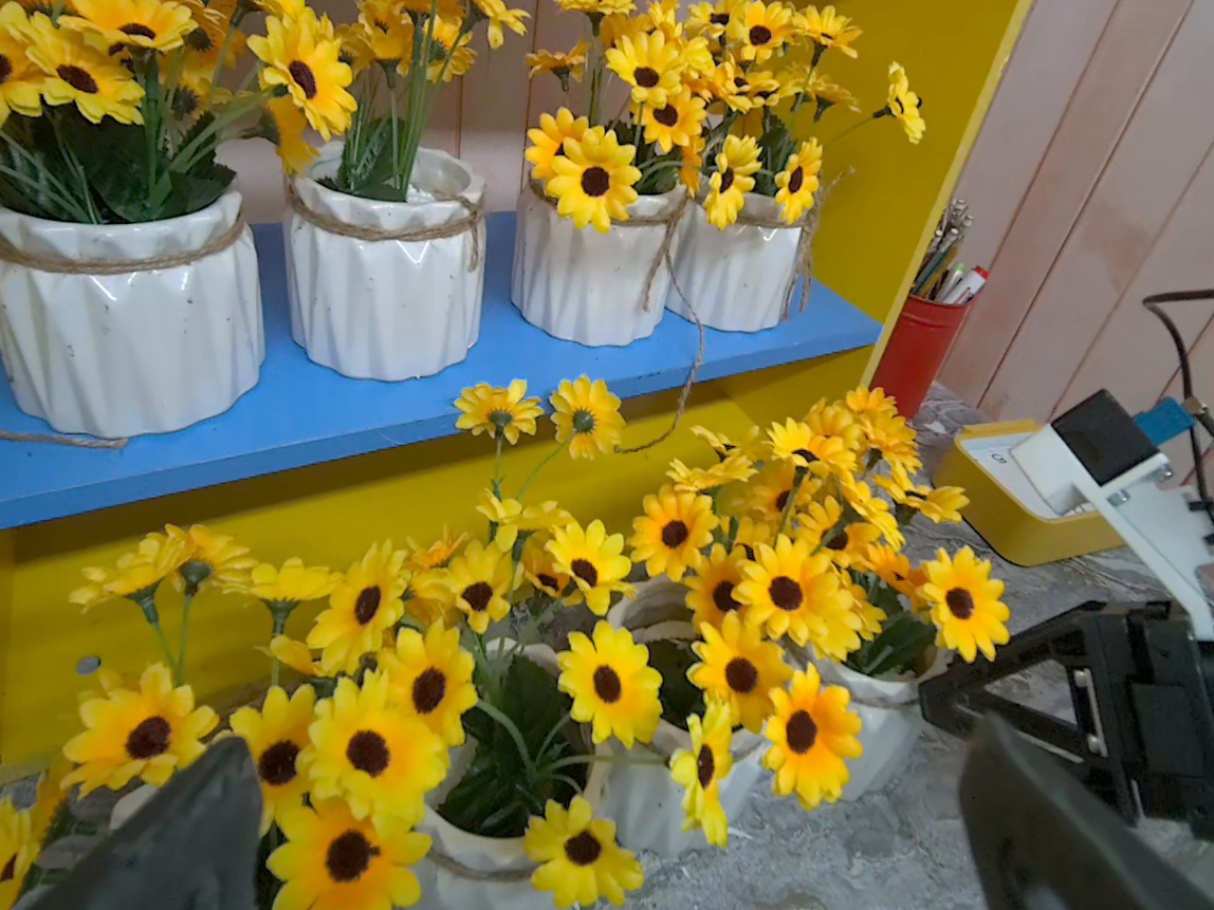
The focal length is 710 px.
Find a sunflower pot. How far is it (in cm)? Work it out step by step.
Position in the image: (130, 353)
Opposite edges: (117, 225), (120, 436)
Apparent size = √((120 - 117)² + (436 - 225)²) = 211 px
Physical size ≈ 7.6 cm
Depth = focal length × physical size / apparent size = 710 × 7.6 / 211 = 25.6 cm
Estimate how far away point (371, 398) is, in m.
0.313
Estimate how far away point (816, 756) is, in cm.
22.2
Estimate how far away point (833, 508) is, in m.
0.274
